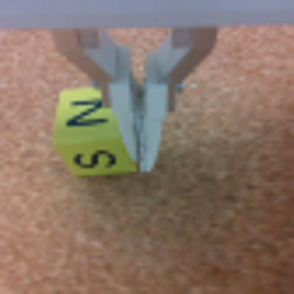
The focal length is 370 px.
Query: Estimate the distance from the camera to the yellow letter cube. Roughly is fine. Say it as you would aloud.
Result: Twenty-two centimetres.
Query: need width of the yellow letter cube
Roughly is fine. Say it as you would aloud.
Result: Four centimetres.
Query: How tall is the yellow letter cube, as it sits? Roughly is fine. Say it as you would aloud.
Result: Four centimetres.
